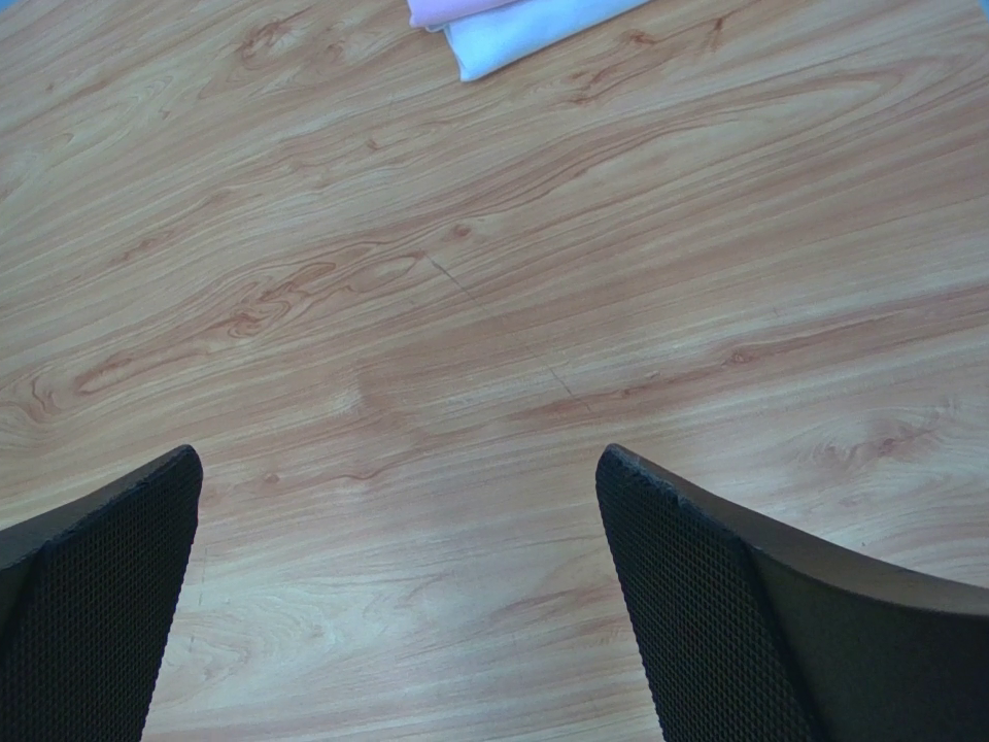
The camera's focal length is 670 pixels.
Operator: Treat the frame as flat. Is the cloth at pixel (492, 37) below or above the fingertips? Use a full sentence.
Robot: The cloth at pixel (492, 37) appears above the fingertips in the frame.
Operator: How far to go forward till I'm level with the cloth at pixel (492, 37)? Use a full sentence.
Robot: Looking down the gripper's axis, the fingertips are behind the cloth at pixel (492, 37) by 292 millimeters.
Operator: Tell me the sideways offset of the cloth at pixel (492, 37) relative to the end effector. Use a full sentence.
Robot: I need to move sideways to line up with the cloth at pixel (492, 37), and the move is 49 millimeters right.
